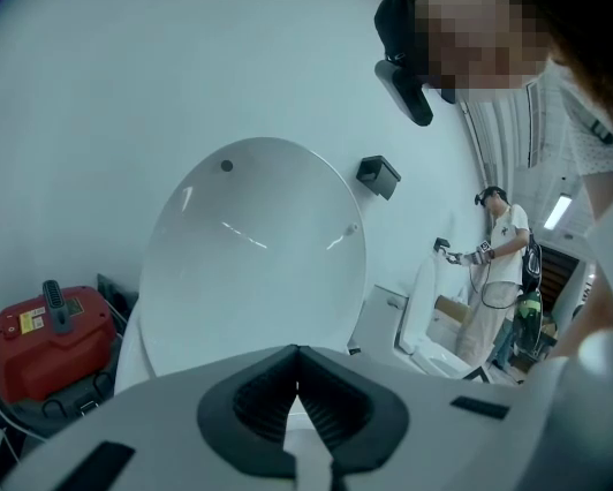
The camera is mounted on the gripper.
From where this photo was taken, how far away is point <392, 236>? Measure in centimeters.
95.9 cm
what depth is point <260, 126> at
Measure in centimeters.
49.9 cm
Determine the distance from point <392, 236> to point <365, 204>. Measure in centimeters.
30.8 cm
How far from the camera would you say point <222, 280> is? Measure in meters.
0.205 m
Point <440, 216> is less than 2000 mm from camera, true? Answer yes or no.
Yes
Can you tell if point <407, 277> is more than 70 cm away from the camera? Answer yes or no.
Yes
